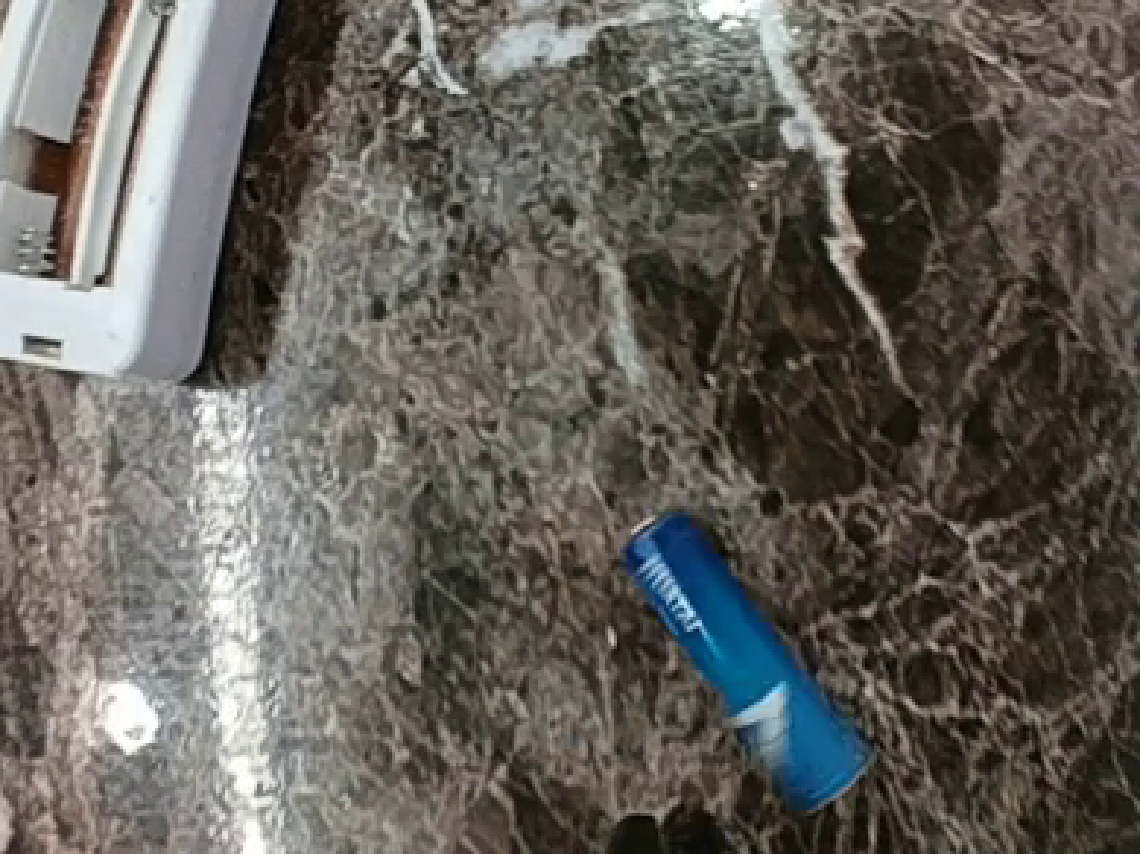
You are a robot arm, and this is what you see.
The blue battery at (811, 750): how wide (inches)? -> 0.4 inches
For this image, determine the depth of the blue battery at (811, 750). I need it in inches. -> 4.9 inches
